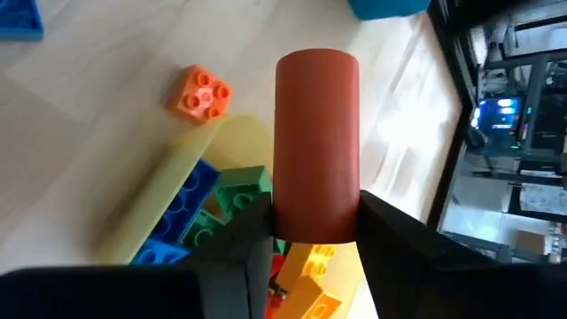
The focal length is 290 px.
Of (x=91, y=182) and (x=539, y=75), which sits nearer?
(x=91, y=182)

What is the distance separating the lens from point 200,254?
0.200ft

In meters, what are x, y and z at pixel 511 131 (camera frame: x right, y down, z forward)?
(2.153, -0.269, 2.673)

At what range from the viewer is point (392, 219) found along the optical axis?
0.259 ft

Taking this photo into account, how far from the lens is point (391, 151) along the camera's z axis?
0.40 m

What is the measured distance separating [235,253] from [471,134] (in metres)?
0.62

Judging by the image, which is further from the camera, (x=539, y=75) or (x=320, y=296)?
(x=539, y=75)

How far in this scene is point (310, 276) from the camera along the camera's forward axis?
8.39 inches

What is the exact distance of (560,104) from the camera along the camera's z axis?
2.64 m

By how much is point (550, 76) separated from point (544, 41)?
3.162ft

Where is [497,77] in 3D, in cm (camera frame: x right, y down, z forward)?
(260.3, -100.1, 344.5)

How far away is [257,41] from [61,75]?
141 mm

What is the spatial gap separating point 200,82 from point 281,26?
114 millimetres

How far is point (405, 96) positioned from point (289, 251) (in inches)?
12.14

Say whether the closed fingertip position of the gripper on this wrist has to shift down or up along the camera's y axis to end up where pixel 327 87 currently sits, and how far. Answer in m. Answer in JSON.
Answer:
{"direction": "up", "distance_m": 0.040}

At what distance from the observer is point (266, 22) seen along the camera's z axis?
24.4 centimetres

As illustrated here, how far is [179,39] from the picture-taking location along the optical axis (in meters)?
0.20

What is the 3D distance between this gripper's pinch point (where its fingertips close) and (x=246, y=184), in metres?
0.07

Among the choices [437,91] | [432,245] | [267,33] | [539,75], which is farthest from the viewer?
[539,75]

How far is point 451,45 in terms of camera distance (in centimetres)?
48.2

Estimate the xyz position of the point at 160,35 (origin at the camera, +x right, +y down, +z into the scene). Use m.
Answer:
(-0.080, -0.082, 0.188)

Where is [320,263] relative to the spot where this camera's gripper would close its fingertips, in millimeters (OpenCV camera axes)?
(18, 61, 113)

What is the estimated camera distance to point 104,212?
0.17 meters

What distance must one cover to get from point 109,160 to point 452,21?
523 mm

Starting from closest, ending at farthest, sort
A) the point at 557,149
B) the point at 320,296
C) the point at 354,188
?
the point at 354,188 → the point at 320,296 → the point at 557,149

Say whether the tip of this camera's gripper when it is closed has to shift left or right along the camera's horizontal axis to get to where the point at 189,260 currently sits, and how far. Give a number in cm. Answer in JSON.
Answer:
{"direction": "left", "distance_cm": 3.0}

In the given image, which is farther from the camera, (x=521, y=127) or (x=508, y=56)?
(x=508, y=56)
